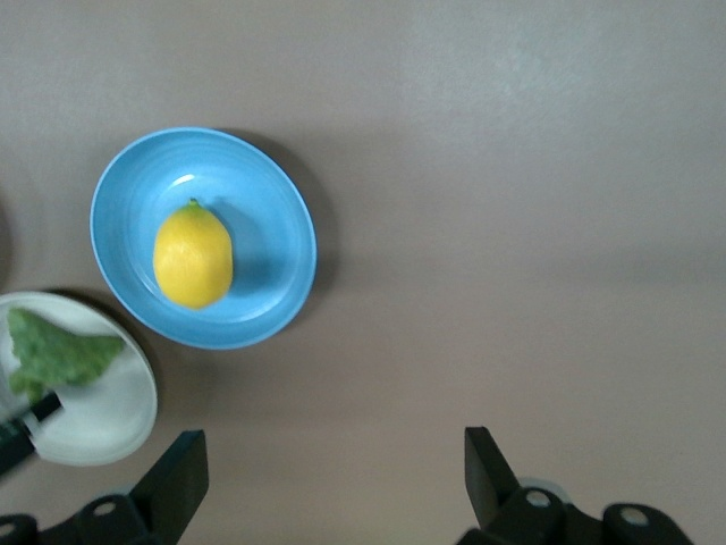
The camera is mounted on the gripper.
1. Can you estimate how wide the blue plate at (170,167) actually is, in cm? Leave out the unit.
19.8
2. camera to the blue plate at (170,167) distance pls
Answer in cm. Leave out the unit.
37.4
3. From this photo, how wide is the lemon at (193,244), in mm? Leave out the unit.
73
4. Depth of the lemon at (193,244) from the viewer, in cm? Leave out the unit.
34.3
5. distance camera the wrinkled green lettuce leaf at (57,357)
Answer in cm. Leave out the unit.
42.2
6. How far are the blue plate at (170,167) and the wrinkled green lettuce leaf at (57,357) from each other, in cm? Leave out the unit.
22.2
